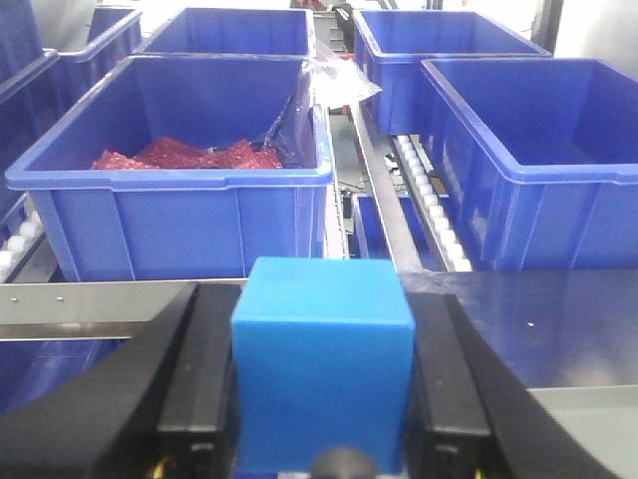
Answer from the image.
Input: How do the blue block at [323, 339] and the shelf at [433, 215] compare, which is closer to the camera?
Output: the blue block
Input: How far does the camera sit from the surface at [245, 26]?
Output: 133.5 cm
Input: how far the surface at [245, 26] from the shelf at [433, 215]
Output: 83.1 cm
